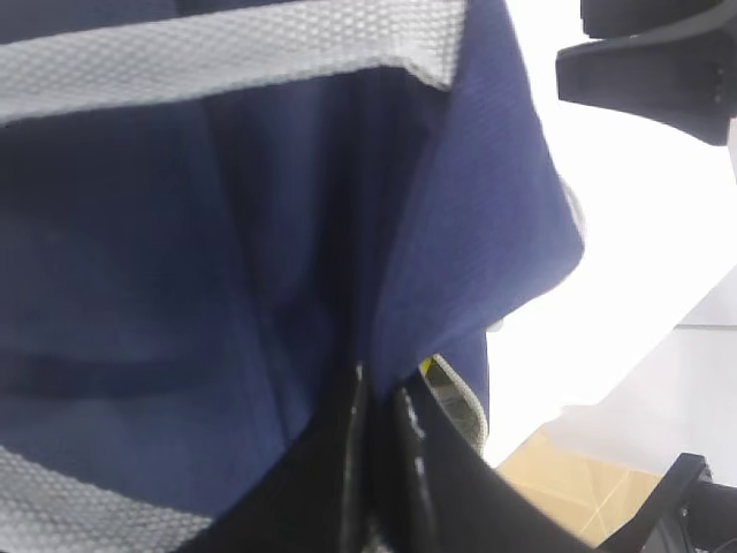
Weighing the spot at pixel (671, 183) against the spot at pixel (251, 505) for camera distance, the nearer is the spot at pixel (251, 505).
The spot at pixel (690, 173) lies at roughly 0.640 m from the camera.
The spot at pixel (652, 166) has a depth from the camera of 0.589 m.
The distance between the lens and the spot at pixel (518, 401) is 0.442 m.
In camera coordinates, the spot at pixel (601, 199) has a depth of 0.529 m.
